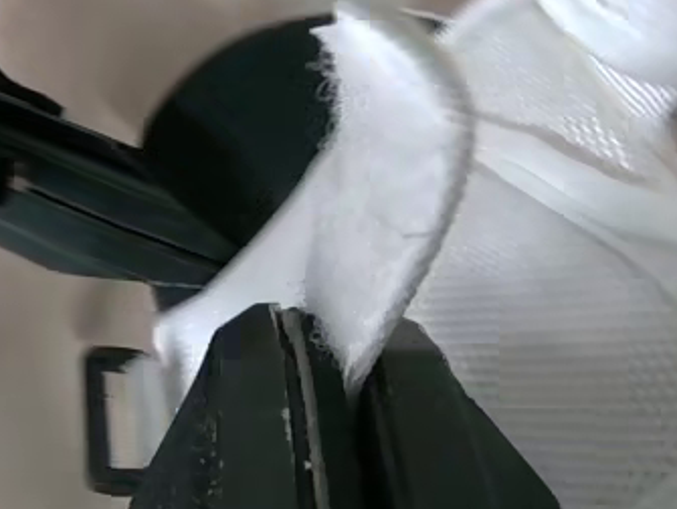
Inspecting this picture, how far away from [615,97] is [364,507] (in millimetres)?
112

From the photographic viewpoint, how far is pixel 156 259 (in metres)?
0.16

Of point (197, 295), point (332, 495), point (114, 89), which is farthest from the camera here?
point (114, 89)

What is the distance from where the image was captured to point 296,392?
0.07 meters

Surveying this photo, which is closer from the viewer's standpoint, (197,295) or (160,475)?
(160,475)

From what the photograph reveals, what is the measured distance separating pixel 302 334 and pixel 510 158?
87 millimetres

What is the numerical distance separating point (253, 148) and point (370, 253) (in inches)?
3.94

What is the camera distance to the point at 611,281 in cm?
12.9

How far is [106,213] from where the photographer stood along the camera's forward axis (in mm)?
162

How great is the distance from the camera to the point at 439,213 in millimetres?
70

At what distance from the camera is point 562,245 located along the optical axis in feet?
0.45

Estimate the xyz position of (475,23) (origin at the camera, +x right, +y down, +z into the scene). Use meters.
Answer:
(0.027, -0.046, 0.162)

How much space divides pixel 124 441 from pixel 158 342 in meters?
0.02

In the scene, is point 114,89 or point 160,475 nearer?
point 160,475

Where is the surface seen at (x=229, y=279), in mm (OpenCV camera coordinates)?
(-23, 5, 160)

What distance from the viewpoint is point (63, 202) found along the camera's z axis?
16.3 cm

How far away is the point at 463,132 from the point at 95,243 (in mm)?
112

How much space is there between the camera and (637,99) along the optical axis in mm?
148

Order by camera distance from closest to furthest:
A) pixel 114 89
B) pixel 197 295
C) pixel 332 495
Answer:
pixel 332 495
pixel 197 295
pixel 114 89

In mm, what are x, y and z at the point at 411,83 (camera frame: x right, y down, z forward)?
(6, -15, 71)

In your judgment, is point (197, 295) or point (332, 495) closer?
point (332, 495)

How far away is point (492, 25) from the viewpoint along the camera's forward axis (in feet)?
0.53
